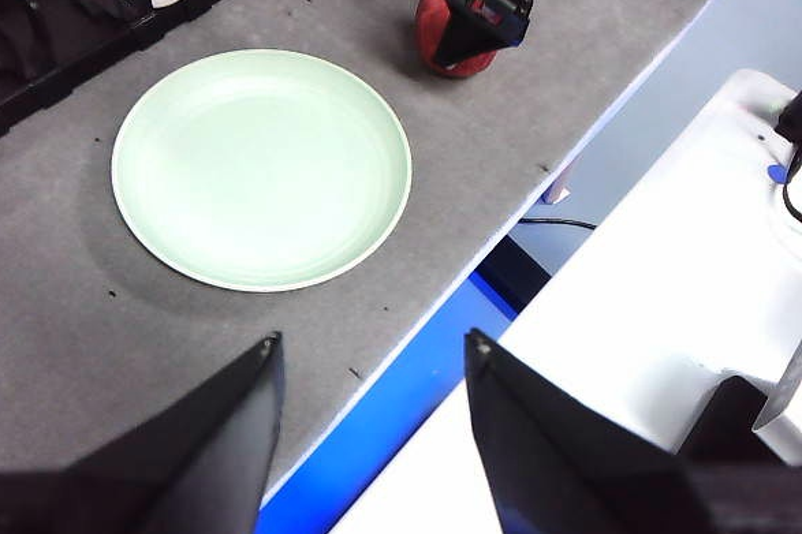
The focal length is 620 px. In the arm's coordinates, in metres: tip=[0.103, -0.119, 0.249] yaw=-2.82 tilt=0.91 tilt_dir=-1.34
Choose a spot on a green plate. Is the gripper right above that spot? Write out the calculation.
Green plate: at (263, 163)
Where the gripper would land: (328, 510)
Gap right in the image ≈ -0.054 m
Gap up in the image ≈ 0.223 m
Image right, in the arm's axes = (cos(yaw), sin(yaw)) = (cos(-2.82), sin(-2.82)) = (-0.949, -0.316)
Image up, in the arm's axes = (-sin(yaw), cos(yaw)) = (0.316, -0.949)
Move = gap right × image right + gap up × image up = -0.054 × (-0.949, -0.316) + 0.223 × (0.316, -0.949) = (0.122, -0.195) m
Goal = tip + move = (0.103, -0.119) + (0.122, -0.195) = (0.225, -0.314) m
Distance to move = √(0.122² + (-0.195)²) = 0.230 m
Lined up (within 0.02 m)? 0.230 ≥ 0.02, so no
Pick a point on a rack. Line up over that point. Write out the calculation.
Rack: at (14, 44)
Where the gripper would land: (328, 510)
Gap right in the image ≈ -0.233 m
Gap up in the image ≈ 0.295 m
Image right, in the arm's axes = (cos(yaw), sin(yaw)) = (cos(-2.82), sin(-2.82)) = (-0.949, -0.316)
Image up, in the arm's axes = (-sin(yaw), cos(yaw)) = (0.316, -0.949)
Move = gap right × image right + gap up × image up = -0.233 × (-0.949, -0.316) + 0.295 × (0.316, -0.949) = (0.314, -0.206) m
Goal = tip + move = (0.103, -0.119) + (0.314, -0.206) = (0.417, -0.325) m
Distance to move = √(0.314² + (-0.206)²) = 0.376 m
Lined up to begin with (within 0.02 m)? 0.376 ≥ 0.02, so no
